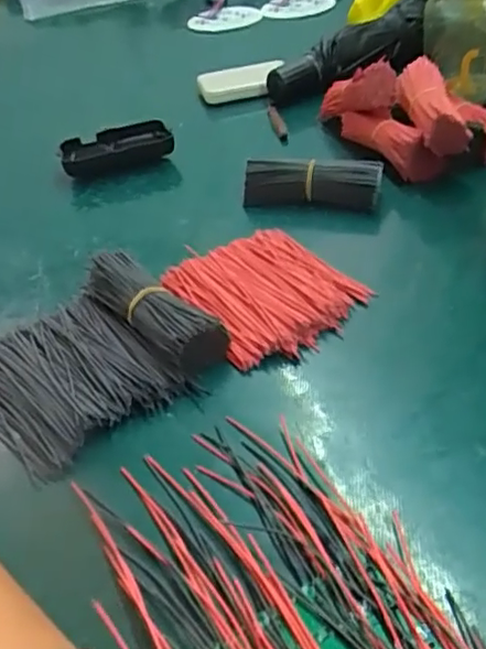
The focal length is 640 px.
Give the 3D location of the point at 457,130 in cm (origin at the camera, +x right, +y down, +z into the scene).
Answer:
(17.2, -15.5, 50.5)

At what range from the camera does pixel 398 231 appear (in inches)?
19.92

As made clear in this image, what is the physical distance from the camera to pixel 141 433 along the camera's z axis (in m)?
0.37

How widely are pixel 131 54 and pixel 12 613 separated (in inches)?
40.70

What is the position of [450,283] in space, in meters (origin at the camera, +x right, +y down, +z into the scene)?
(0.149, -0.029, 0.452)

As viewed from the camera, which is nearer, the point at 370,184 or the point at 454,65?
the point at 370,184

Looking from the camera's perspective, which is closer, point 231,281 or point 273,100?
point 231,281

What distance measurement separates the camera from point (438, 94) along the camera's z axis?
54.1 cm

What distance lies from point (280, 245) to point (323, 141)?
0.694ft

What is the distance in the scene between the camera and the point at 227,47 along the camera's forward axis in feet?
3.19

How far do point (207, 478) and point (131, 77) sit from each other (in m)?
0.93

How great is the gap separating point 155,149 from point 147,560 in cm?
44.0

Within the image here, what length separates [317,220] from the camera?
534 millimetres

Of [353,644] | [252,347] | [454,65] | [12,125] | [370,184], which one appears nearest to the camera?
[353,644]

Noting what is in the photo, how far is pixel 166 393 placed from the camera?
0.38 m

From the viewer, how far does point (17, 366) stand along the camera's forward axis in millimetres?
404

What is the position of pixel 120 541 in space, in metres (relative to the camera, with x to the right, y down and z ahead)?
(-0.059, 0.106, 0.311)

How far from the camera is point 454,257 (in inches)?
18.53

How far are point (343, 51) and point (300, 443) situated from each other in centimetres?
52.1

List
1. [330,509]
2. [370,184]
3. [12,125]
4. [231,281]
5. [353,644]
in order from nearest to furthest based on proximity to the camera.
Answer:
[353,644]
[330,509]
[231,281]
[370,184]
[12,125]

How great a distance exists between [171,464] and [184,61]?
84.5 centimetres

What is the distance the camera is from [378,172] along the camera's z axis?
507mm

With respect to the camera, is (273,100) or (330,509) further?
(273,100)
